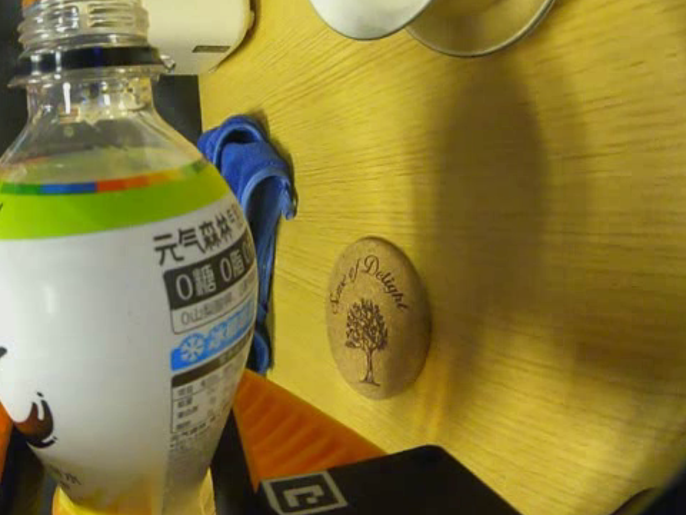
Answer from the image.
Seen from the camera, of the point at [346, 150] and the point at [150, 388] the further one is the point at [346, 150].
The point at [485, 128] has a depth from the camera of 169 millimetres.
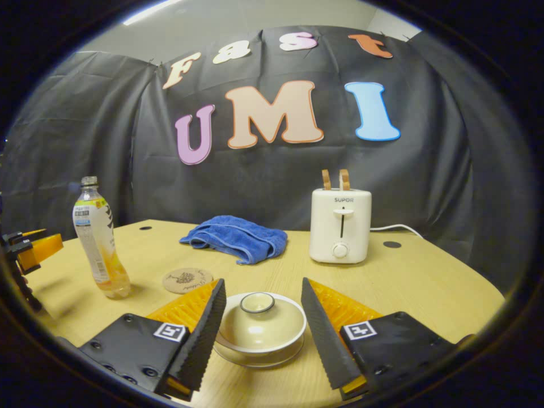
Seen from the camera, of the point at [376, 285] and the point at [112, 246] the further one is the point at [376, 285].
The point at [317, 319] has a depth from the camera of 89 millimetres.
